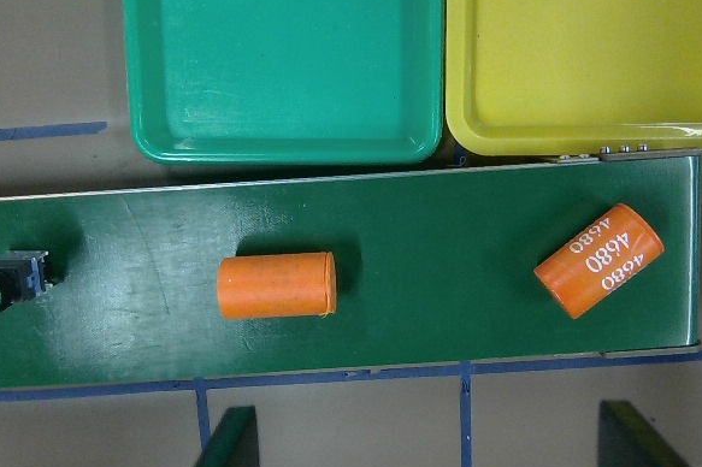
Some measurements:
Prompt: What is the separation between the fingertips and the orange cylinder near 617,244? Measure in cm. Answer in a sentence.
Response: The gap is 29.3 cm.

